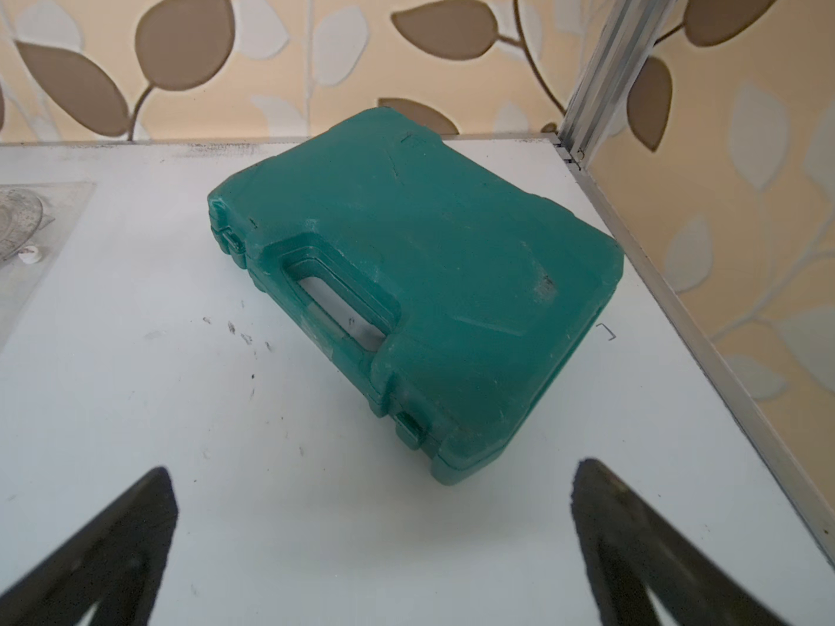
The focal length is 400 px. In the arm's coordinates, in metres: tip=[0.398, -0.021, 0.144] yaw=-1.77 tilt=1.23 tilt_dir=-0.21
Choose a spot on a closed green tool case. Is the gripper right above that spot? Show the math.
Closed green tool case: pixel (434, 261)
Where the gripper would land: (357, 584)
Offset right in the image ≈ 0.043 m
Offset up in the image ≈ 0.144 m
Image right, in the arm's axes = (cos(yaw), sin(yaw)) = (cos(-1.77), sin(-1.77)) = (-0.198, -0.980)
Image up, in the arm's axes = (-sin(yaw), cos(yaw)) = (0.980, -0.198)
Move = offset right * image right + offset up * image up = 0.043 * (-0.198, -0.980) + 0.144 * (0.980, -0.198) = (0.133, -0.071) m
Target = tip + move = (0.398, -0.021) + (0.133, -0.071) = (0.531, -0.092) m
Length of the move = sqrt(0.133^2 + (-0.071)^2) = 0.151 m
Lined up (within 0.02 m)? 0.151 >= 0.02, so no
